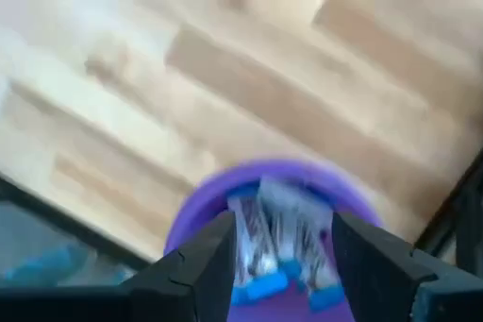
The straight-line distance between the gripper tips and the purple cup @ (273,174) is 3.2 inches.
